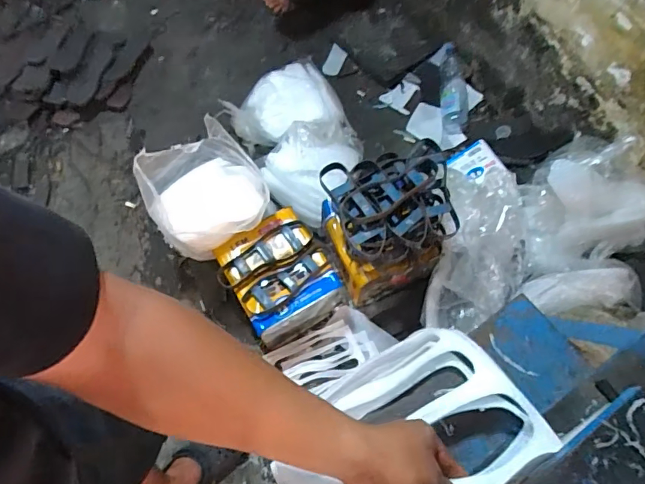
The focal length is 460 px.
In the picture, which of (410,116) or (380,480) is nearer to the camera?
(380,480)

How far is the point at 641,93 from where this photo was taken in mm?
1079

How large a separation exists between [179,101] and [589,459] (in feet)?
5.616

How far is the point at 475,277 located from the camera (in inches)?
46.20

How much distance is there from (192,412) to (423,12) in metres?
1.637

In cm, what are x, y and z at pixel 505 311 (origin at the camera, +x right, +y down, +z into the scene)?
(23.0, 8.8, 57.9)

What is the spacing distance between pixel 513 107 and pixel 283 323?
100.6 cm

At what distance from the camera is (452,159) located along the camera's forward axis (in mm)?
1376

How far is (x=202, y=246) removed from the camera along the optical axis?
1.083 m

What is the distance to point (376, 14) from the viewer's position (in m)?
1.686

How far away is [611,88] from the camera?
1141 millimetres

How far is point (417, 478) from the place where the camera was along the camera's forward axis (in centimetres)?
39.9

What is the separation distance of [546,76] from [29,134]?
5.515ft

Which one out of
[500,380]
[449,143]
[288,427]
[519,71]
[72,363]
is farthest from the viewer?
[449,143]

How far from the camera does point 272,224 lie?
1177mm

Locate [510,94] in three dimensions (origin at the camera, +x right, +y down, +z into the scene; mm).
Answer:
(594, -465, 1458)

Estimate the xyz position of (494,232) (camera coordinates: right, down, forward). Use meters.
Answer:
(0.415, -0.024, 1.111)

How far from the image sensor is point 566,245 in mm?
1177

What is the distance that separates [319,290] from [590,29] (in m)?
0.916

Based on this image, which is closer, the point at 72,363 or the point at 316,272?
the point at 72,363

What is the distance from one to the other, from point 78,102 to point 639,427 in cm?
176.1

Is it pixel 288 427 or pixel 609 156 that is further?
pixel 609 156

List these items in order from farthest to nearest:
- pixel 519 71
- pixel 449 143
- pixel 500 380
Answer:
pixel 449 143
pixel 519 71
pixel 500 380
